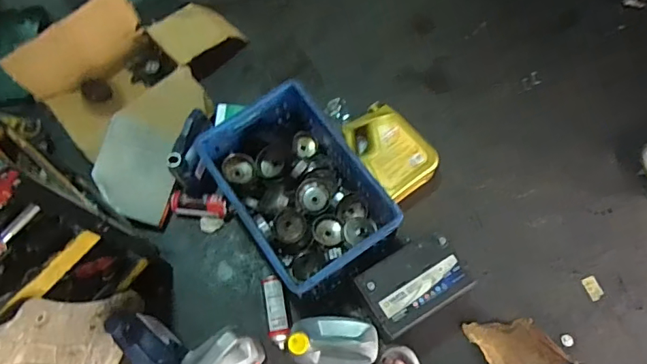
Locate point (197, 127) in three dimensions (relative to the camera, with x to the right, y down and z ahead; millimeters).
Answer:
(-353, -153, 1358)

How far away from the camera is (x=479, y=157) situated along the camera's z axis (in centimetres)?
147.8

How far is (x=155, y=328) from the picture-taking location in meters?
1.25

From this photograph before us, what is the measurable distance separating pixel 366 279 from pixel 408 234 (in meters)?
0.30

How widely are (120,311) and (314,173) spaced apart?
63.4 centimetres

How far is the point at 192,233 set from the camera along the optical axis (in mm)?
1436

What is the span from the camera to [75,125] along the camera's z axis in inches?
59.37

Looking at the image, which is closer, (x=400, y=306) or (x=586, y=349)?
(x=400, y=306)

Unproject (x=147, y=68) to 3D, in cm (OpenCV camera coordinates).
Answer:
(-56.9, -36.6, 157.1)

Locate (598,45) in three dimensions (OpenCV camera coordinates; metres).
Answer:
(0.959, -0.477, 1.698)

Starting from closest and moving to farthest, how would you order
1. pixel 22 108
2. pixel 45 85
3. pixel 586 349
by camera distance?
pixel 586 349 < pixel 45 85 < pixel 22 108

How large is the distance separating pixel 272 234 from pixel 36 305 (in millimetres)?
584

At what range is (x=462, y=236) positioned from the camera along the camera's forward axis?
55.78 inches

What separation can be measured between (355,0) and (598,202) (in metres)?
0.98

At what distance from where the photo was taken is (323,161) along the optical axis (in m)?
1.39

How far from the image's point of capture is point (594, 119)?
155.7cm

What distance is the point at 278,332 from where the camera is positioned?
4.229 ft

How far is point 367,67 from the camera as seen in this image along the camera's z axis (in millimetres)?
1599

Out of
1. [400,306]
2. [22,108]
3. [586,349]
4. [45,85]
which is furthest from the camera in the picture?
[22,108]

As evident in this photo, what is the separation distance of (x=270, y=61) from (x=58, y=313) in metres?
1.10

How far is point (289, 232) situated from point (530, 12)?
4.085ft

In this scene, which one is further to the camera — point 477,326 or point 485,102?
point 485,102
